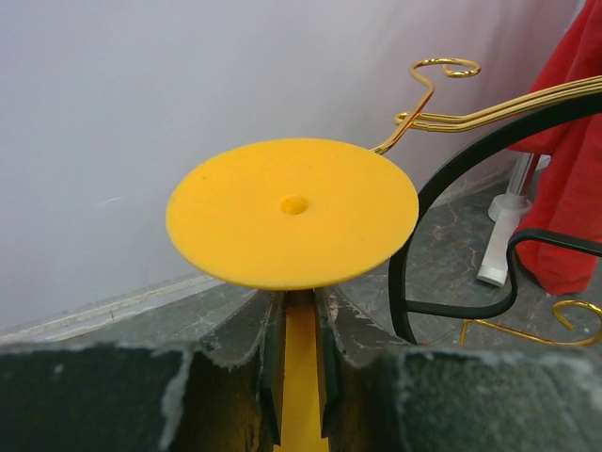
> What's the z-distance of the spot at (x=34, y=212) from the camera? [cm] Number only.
32.8
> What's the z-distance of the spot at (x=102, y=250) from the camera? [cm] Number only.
37.4
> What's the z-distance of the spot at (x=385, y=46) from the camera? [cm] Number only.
40.5
